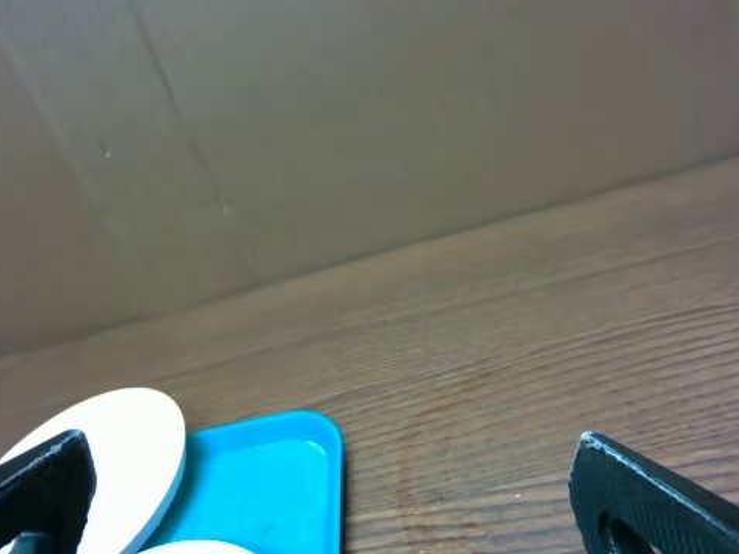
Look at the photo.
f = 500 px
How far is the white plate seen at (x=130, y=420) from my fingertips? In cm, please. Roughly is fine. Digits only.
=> 38
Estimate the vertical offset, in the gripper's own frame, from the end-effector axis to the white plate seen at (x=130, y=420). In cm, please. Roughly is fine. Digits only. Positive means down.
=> 22
